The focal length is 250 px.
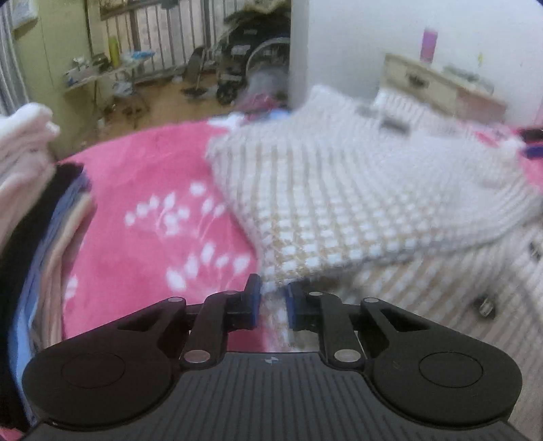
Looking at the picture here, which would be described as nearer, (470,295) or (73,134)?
(470,295)

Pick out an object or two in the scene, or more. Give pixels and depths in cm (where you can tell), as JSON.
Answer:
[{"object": "wheelchair", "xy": [244, 61], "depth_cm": 135.7}, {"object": "pink bottle", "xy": [429, 44], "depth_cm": 69.9}, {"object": "beige nightstand", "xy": [434, 85], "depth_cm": 70.8}, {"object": "cluttered small table", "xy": [97, 74], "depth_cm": 104.2}, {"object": "pink flowered blanket", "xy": [143, 190], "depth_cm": 21.8}, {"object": "white knitted sweater", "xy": [339, 190]}]

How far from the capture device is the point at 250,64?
1.317 meters

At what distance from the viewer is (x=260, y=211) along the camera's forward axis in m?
0.158

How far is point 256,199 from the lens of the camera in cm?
16.8

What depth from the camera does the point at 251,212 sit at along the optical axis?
16.5cm

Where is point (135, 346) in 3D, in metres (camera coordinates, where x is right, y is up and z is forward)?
(-0.040, -0.035, 0.062)

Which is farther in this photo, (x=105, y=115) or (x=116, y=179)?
(x=105, y=115)

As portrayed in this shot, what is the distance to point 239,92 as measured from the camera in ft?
4.738

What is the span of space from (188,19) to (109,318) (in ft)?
9.164

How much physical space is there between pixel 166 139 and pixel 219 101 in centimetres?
151.4

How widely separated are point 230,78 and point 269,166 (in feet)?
5.221

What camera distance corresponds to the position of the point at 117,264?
0.164 metres

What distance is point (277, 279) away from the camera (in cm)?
13.4

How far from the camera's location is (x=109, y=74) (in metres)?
1.087

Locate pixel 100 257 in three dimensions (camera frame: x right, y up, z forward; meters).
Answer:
(-0.132, -0.023, 0.166)

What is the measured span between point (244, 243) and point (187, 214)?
0.184ft

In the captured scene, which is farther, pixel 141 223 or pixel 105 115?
pixel 105 115
